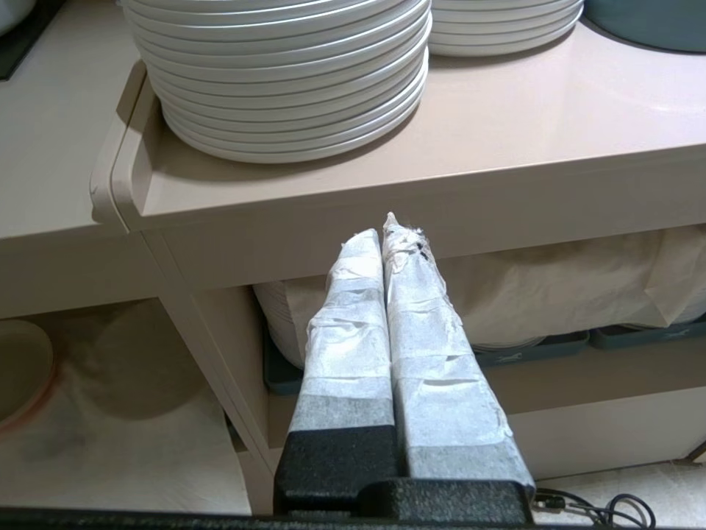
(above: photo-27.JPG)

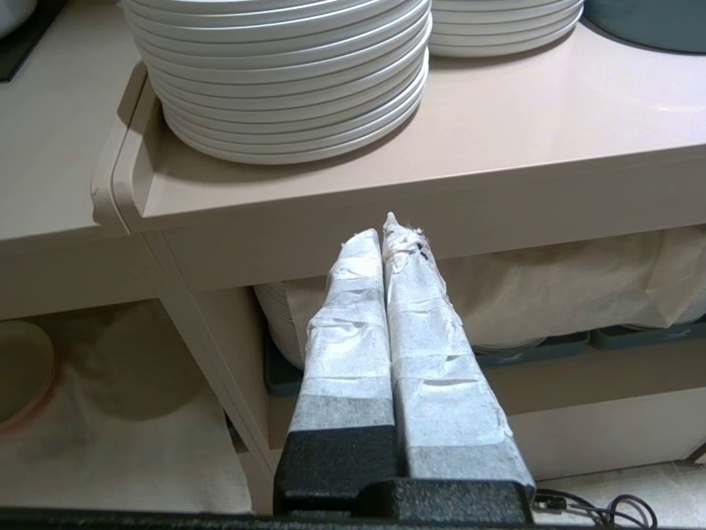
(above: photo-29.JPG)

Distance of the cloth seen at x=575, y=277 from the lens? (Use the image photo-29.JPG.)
Approximately 0.622 metres.
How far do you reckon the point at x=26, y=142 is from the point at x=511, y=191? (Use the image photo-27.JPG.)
approx 0.420 metres
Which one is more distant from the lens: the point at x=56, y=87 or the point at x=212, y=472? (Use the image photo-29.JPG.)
It's the point at x=212, y=472.
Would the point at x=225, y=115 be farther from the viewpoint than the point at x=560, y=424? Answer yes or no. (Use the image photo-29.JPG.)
no
